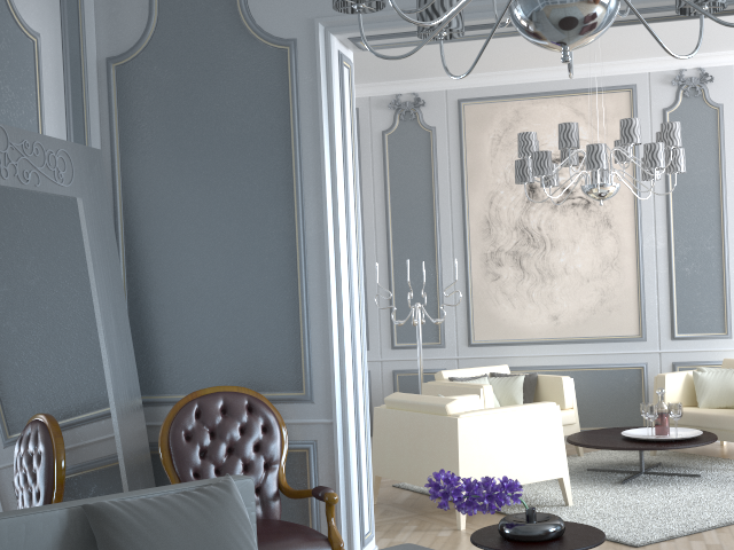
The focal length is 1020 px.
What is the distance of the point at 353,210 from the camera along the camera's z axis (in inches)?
167

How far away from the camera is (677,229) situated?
7200 mm

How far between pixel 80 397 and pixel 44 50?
1.31m

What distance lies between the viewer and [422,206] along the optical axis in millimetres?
7652

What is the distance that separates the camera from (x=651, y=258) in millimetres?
7239

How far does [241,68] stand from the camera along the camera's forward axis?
4130 mm

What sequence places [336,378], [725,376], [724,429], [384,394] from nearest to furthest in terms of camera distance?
[336,378] → [724,429] → [725,376] → [384,394]

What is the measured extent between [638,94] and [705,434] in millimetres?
2609

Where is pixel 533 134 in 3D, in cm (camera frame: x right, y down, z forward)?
(97, -81, 589)

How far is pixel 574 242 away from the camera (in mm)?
7375

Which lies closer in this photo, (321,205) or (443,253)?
(321,205)

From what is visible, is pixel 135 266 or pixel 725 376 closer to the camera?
pixel 135 266

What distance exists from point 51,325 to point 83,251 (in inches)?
16.1

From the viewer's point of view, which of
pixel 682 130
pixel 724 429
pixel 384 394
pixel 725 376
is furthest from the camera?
pixel 384 394

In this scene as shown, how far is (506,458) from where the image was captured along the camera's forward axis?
5.04 meters

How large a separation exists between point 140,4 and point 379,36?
100cm

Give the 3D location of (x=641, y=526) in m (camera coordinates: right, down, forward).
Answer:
(1.29, 1.18, 4.70)

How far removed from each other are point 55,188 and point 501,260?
4.30m

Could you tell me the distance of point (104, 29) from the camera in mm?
4279

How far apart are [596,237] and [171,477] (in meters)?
4.42

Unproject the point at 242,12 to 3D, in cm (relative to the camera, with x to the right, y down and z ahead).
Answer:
(-49, -105, 412)

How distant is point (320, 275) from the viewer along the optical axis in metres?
4.04

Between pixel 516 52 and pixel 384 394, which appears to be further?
pixel 384 394
